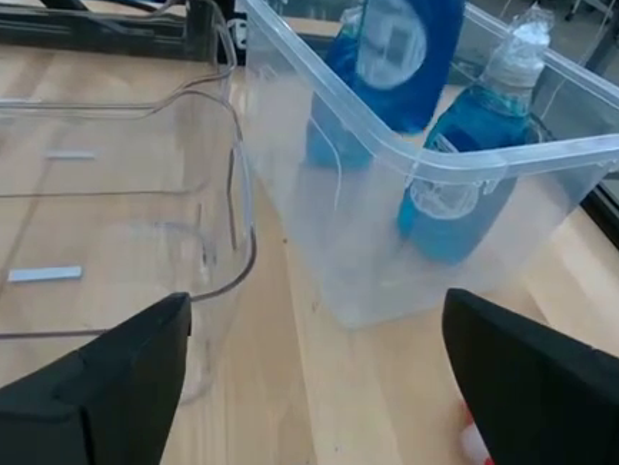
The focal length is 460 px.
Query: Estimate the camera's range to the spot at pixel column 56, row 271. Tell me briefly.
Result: 29 cm from the camera.
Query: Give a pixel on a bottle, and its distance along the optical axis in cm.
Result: column 400, row 42, 31 cm
